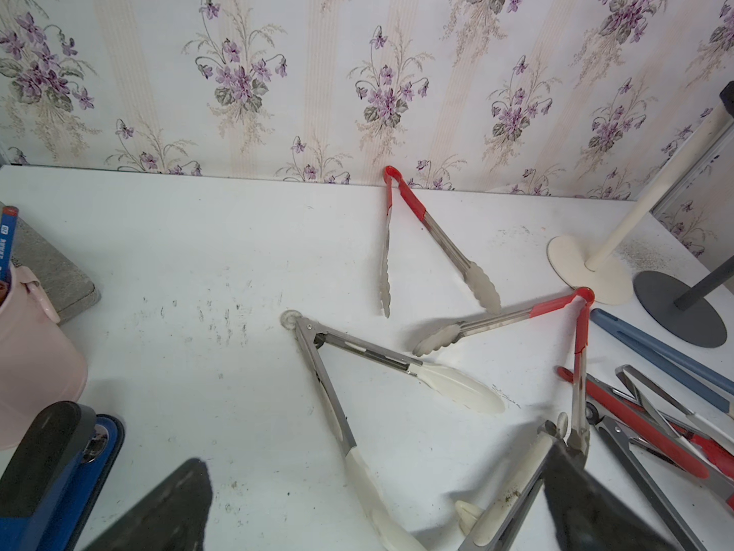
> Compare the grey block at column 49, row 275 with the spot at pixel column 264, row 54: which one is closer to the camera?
grey block at column 49, row 275
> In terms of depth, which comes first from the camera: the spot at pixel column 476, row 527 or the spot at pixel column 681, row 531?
spot at pixel column 476, row 527
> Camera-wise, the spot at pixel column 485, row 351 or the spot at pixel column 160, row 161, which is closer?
spot at pixel column 485, row 351
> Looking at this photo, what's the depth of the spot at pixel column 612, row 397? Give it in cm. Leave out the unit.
36.1
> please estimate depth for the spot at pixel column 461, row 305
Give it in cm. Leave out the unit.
44.1
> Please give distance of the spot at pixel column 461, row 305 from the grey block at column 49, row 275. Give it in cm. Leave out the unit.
43.7
